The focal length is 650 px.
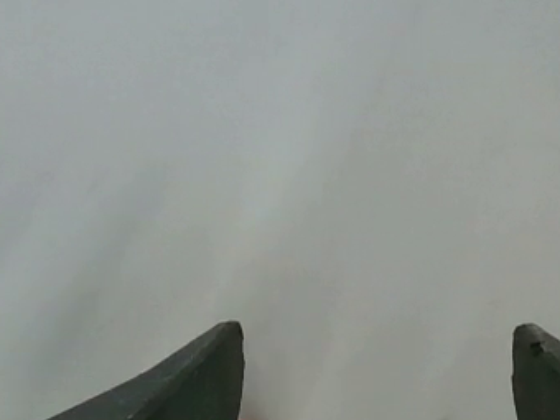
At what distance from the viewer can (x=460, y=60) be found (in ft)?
1.71

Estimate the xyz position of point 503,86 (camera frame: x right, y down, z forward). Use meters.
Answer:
(0.177, -0.099, 0.500)

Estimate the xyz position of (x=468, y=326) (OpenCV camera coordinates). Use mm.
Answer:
(127, 78, 417)

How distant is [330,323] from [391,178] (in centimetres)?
12.1

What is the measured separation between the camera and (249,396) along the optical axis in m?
0.44

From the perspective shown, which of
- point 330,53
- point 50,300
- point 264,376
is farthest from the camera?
point 330,53

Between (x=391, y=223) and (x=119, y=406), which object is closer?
(x=119, y=406)

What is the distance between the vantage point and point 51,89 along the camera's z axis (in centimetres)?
61.9

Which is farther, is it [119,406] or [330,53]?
[330,53]

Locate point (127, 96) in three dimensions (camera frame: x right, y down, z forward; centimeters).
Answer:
(-12.9, -9.7, 59.3)

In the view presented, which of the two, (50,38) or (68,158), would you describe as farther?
(50,38)

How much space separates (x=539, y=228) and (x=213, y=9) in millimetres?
358

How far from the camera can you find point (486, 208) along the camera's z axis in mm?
454

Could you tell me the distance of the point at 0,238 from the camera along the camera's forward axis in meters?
0.55

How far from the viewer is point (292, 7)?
595 mm

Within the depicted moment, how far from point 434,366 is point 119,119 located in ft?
1.12

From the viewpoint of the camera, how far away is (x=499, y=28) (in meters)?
0.53

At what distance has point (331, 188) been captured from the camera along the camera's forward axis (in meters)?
0.50

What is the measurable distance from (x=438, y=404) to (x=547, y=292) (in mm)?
107

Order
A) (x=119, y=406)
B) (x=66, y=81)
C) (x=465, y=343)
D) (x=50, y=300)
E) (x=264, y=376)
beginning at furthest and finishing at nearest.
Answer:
(x=66, y=81) → (x=50, y=300) → (x=264, y=376) → (x=465, y=343) → (x=119, y=406)

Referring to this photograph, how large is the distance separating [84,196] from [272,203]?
0.16 m

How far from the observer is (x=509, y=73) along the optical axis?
0.50 metres

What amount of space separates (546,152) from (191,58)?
0.32 metres
